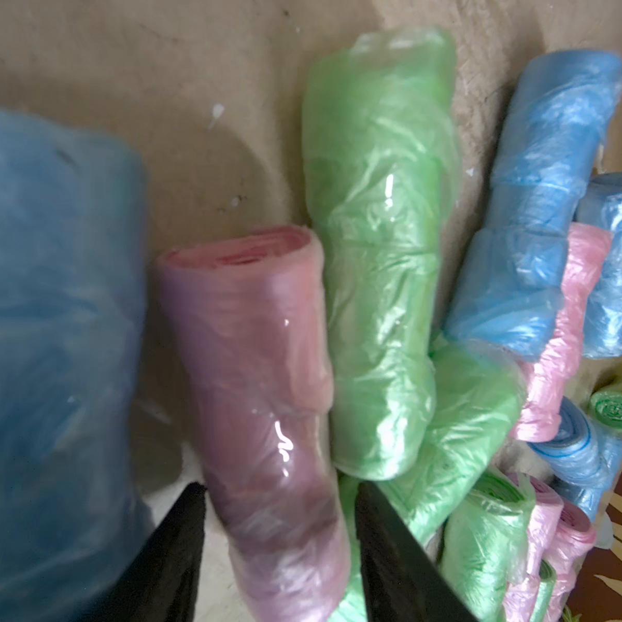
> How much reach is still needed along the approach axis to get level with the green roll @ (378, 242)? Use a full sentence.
Moving straight along its axis, the tool tip reaches the level of the green roll @ (378, 242) after 2.3 cm.
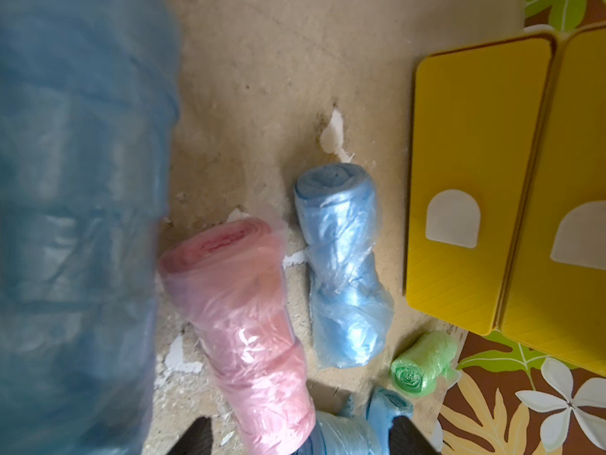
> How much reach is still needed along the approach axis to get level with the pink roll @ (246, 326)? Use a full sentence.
Moving straight along its axis, the tool tip reaches the level of the pink roll @ (246, 326) after 2.1 cm.
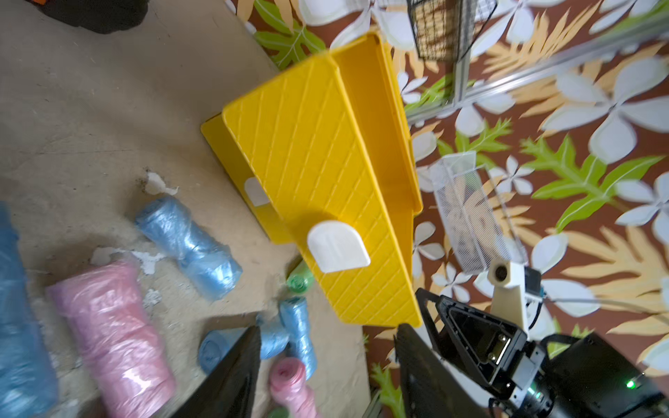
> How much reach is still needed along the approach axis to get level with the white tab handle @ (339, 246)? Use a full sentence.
Moving straight along its axis, the tool tip reaches the level of the white tab handle @ (339, 246) after 5.4 cm.
